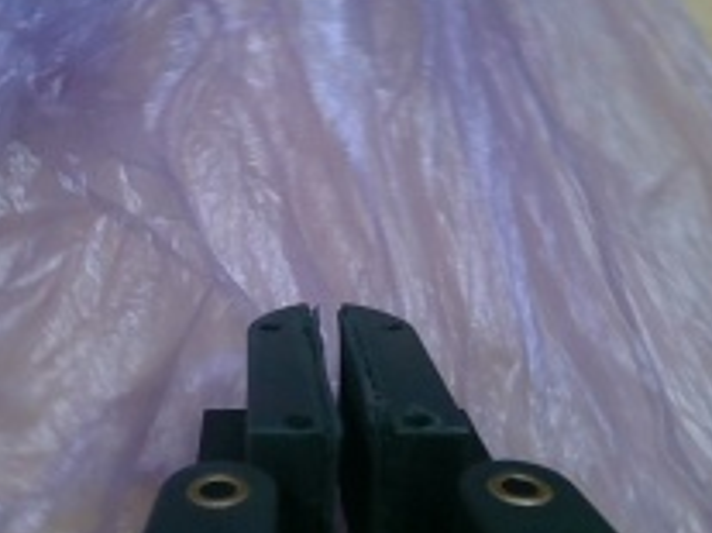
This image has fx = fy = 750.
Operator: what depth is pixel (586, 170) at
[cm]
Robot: 14.2cm
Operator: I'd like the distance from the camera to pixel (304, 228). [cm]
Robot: 12.2cm
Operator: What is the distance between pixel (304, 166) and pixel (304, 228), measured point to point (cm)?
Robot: 1.3cm
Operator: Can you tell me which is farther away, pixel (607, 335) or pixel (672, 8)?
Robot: pixel (672, 8)
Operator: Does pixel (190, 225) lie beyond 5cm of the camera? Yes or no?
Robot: yes
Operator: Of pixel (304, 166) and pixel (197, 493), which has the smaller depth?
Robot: pixel (197, 493)
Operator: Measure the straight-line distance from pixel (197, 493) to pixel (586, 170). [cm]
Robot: 10.1cm
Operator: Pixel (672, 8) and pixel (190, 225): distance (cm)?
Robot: 12.3cm
